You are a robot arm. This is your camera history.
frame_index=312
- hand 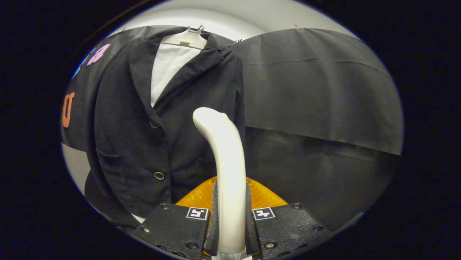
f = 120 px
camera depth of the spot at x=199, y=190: 9.9 cm
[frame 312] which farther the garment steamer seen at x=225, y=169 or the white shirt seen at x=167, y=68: The white shirt
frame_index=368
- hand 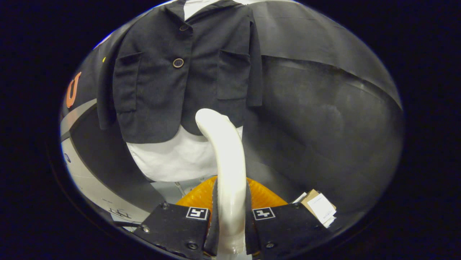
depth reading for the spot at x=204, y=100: 22.1 cm
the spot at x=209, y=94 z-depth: 22.1 cm
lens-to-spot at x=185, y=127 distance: 22.3 cm
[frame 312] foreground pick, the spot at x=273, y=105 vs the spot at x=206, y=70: The spot at x=206, y=70
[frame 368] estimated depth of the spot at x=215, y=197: 8.8 cm
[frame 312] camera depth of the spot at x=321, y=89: 29.4 cm
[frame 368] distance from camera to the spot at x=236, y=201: 8.4 cm
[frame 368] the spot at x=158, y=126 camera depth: 18.2 cm
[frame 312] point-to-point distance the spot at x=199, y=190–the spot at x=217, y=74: 26.7 cm
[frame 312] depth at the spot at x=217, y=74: 24.4 cm
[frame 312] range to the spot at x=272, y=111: 44.9 cm
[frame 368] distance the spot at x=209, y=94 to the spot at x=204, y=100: 1.7 cm
